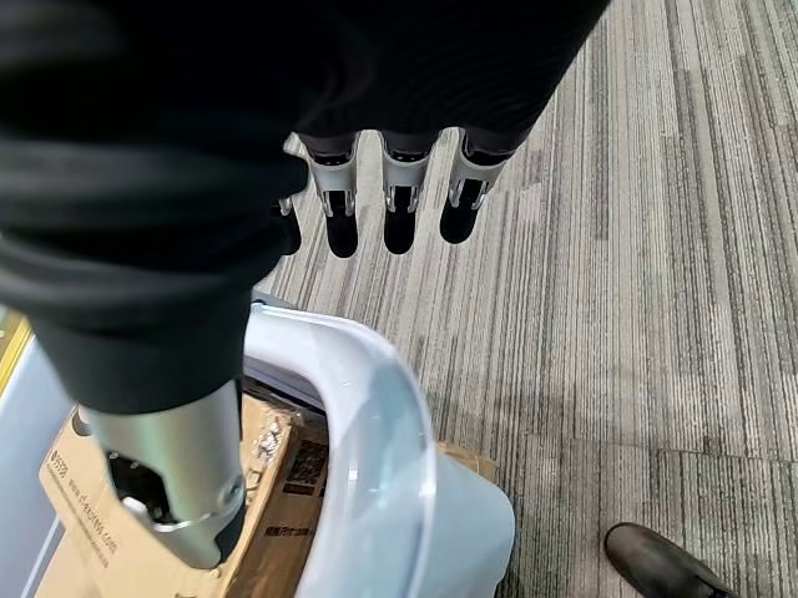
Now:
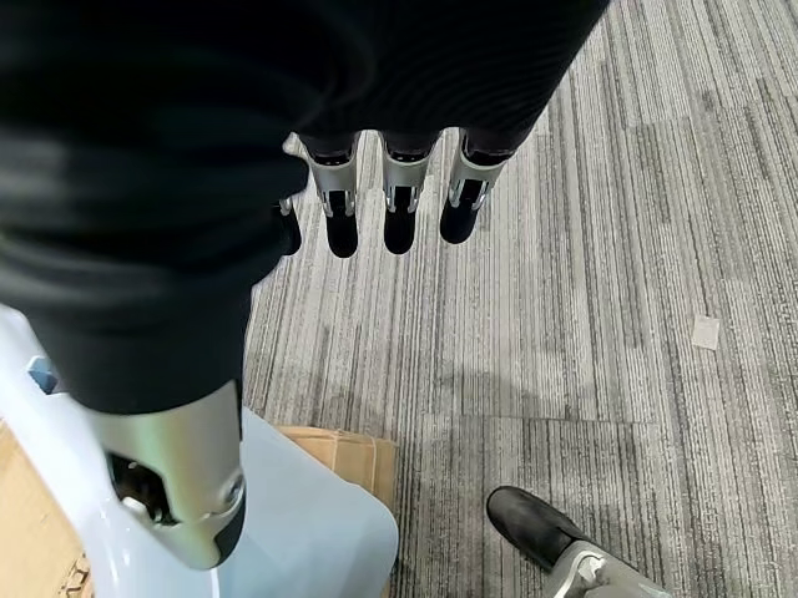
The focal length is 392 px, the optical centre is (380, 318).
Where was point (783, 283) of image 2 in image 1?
out of view
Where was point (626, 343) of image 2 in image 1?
[783, 368]
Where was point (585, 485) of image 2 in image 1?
[728, 530]
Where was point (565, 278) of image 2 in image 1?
[703, 292]
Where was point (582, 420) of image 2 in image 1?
[726, 455]
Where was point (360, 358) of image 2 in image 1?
[456, 370]
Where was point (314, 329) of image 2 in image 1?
[409, 339]
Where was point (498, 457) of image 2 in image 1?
[618, 490]
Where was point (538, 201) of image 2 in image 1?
[666, 207]
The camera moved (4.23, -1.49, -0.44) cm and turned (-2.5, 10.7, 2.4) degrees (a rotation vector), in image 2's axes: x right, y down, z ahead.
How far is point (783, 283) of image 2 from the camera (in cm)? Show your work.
Match in image 1: out of view, so can't triangulate
Estimated depth ≈ 51.6 cm
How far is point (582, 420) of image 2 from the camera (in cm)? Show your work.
Match in image 1: (726, 455)
Lens distortion: small
With the camera's turn undone = (726, 455) rotated by (2.5, -10.7, -2.4) degrees = (614, 409)
Parallax in x = 614 − 582 = 32 px
Pixels from centre = 614 − 380 = 234 px
Depth = (focal length × move right − pixels from centre × move ahead) / parallax = (392 × 4.23 − 234 × (-0.44)) / 32 = (1658.16 − (-102.96)) / 32 = 1761.12 / 32 = 55.0 cm
